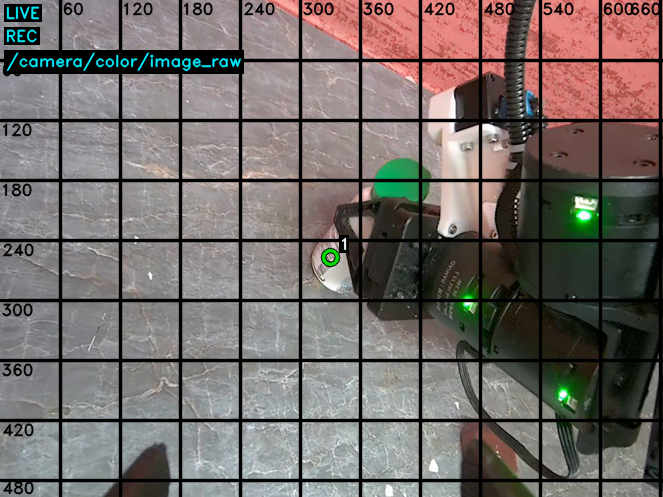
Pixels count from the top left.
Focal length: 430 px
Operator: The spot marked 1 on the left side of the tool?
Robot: No
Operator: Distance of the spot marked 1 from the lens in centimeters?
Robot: The depth at the spot marked 1 is 35.1 cm.
